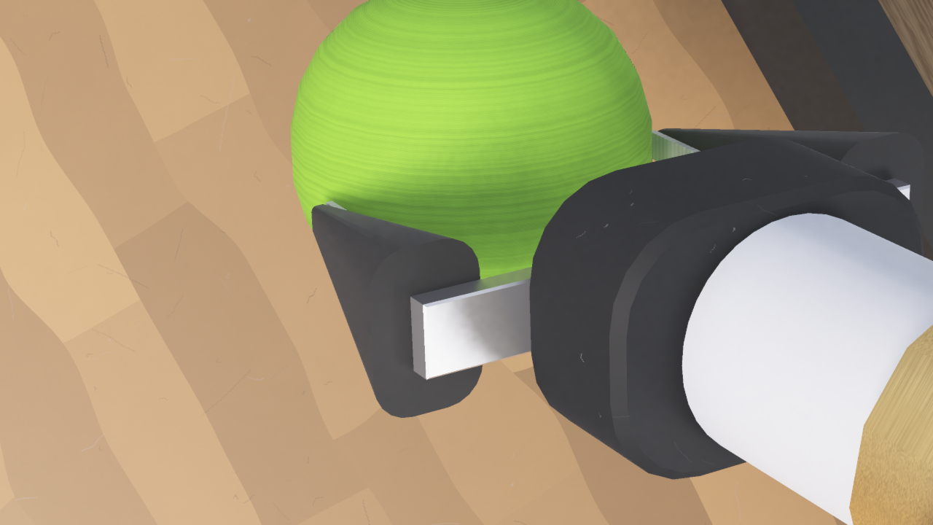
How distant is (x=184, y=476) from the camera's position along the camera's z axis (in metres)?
0.78

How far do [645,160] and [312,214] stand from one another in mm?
76

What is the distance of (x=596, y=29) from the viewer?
541 mm

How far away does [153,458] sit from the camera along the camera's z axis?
0.78 meters

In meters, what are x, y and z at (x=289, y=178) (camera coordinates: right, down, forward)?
(-0.056, -0.026, 0.775)

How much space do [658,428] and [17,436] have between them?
366mm

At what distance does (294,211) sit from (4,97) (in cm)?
9.8

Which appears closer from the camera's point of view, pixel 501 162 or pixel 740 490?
pixel 501 162

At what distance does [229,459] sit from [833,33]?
0.24 metres

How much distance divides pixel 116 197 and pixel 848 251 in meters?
0.38

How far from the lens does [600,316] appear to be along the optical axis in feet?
1.47

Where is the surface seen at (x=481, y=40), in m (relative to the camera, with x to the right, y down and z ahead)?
(0.003, -0.047, 0.523)

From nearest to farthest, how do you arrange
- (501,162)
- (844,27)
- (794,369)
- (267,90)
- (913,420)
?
(913,420) < (794,369) < (501,162) < (844,27) < (267,90)

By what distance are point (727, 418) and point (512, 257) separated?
0.10 m

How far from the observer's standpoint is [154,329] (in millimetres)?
775

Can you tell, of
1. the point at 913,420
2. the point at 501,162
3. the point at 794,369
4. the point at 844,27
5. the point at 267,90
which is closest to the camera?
the point at 913,420

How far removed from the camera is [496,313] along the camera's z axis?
0.47 m

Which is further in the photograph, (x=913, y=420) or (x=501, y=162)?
(x=501, y=162)

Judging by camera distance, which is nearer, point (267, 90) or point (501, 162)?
point (501, 162)

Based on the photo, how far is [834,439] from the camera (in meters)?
0.41

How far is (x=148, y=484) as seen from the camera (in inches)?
30.53

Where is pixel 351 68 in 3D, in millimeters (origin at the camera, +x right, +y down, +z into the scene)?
(-25, -42, 530)

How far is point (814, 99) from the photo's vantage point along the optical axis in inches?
27.81
